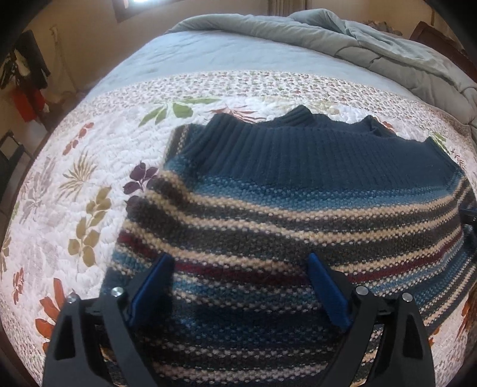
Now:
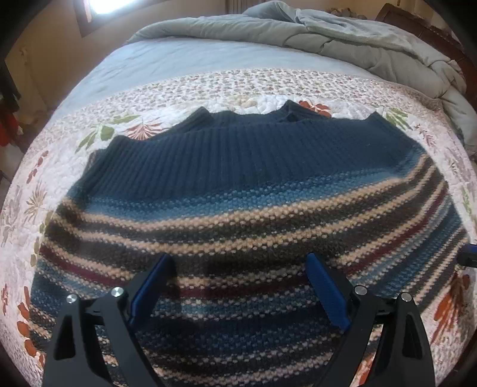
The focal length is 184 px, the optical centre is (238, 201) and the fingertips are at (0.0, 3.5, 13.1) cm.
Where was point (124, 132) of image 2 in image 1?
[207, 112]
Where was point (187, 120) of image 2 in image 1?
[291, 115]
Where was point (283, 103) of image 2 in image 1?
[361, 116]
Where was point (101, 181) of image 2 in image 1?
[212, 158]
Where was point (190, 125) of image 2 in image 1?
[296, 121]
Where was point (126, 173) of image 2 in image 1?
[242, 155]
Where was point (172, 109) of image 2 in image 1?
[257, 100]
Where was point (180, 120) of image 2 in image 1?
[275, 113]
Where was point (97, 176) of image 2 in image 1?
[204, 153]
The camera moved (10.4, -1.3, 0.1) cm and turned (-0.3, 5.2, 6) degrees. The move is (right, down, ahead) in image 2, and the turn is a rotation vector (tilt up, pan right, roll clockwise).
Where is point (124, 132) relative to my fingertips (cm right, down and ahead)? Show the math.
Same point in image 1: (207, 112)
Lens distortion: too large to triangulate
Estimated depth ~ 24.3 cm
Right of the camera ~ -18.7 cm
Down from the camera ~ -11.4 cm
From the fingertips = (right, down, depth) - fingertips = (-18.7, -11.4, 24.3) - (0.0, 3.5, 13.1) = (-18.7, -14.9, 11.2) cm
Between the fingers? no
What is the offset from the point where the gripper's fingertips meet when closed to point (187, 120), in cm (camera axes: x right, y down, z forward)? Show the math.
Same point in image 1: (291, 115)
Lens distortion: too large to triangulate
Estimated depth ~ 21.7 cm
Right of the camera ~ -6.6 cm
Down from the camera ~ -10.6 cm
From the fingertips = (right, down, depth) - fingertips = (-6.6, -10.6, 21.7) - (0.0, 3.5, 13.1) = (-6.6, -14.1, 8.6) cm
Between the fingers? no
